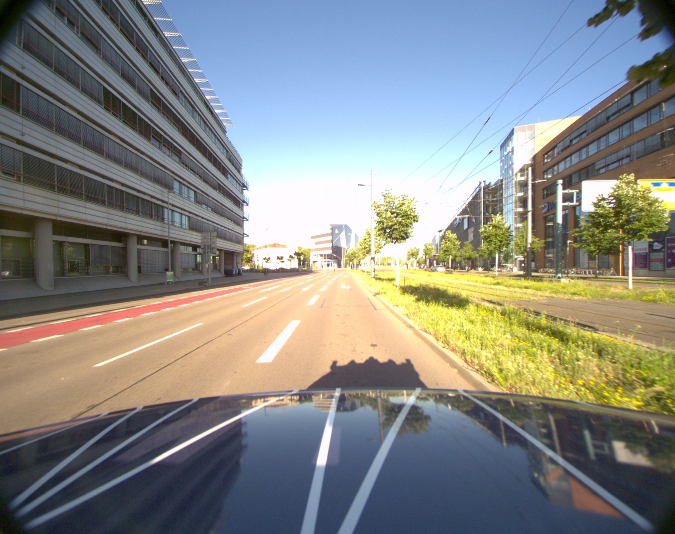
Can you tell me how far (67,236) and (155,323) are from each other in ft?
43.7

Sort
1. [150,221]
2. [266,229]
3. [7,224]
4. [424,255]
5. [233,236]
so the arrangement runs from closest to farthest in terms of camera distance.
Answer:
[7,224], [150,221], [233,236], [266,229], [424,255]

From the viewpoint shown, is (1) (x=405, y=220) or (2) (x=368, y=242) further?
(2) (x=368, y=242)

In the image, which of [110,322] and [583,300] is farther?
[583,300]

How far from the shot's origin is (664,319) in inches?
288

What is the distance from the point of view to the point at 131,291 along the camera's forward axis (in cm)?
1732

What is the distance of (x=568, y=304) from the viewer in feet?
32.6

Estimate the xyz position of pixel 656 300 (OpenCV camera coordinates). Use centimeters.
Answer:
(1306, 128, 975)

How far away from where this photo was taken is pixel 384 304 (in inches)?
359

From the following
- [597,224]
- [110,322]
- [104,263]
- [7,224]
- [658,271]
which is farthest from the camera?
[658,271]

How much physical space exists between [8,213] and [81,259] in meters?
5.40

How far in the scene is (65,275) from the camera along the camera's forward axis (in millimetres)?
14470

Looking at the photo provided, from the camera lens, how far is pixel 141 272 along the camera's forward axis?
20.4 meters

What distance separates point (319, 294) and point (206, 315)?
631 centimetres

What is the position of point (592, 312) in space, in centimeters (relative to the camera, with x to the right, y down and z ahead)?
(890, 151, 831)

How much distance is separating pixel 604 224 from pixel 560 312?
9304 millimetres

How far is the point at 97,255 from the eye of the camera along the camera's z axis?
647 inches

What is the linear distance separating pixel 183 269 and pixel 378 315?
27.3m

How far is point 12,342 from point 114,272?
16425 millimetres

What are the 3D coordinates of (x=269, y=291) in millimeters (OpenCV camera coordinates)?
(-5090, 1565, 17371)

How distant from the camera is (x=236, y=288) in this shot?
20.4m

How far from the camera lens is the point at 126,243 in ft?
61.2
